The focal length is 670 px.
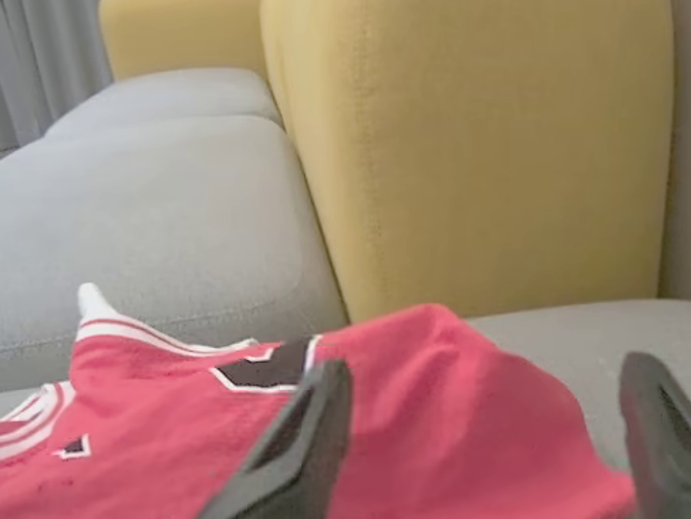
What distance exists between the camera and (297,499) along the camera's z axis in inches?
3.25

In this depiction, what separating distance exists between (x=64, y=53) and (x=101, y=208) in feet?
10.030

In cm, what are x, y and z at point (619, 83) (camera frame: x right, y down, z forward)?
(23.0, -15.0, 54.9)

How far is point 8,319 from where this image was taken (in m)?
0.651

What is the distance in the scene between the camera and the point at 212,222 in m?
0.825

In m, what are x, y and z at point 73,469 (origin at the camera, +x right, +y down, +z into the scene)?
(-0.098, 0.078, 0.261)

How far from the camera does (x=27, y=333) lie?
2.092ft

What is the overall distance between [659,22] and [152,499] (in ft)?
1.720

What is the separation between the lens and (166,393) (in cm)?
28.6

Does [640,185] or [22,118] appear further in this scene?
[22,118]

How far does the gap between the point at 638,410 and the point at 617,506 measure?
196 millimetres

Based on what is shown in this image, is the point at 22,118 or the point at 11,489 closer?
the point at 11,489

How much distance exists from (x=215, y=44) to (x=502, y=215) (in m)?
2.440

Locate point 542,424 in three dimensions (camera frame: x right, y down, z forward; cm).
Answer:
(8.5, 7.2, 27.8)

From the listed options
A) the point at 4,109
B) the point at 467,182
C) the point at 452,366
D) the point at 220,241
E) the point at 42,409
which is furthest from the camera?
the point at 4,109

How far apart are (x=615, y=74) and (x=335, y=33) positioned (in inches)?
9.17

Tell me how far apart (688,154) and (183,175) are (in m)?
0.701

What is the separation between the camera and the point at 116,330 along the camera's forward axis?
0.429m

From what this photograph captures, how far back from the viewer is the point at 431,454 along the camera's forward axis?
0.895 ft

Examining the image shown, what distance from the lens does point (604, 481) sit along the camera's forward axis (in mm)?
266

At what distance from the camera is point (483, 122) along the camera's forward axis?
54.8 centimetres

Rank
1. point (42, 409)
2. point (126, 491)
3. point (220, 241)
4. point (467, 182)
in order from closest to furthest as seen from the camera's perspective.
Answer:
1. point (126, 491)
2. point (42, 409)
3. point (467, 182)
4. point (220, 241)

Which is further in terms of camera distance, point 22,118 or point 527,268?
point 22,118
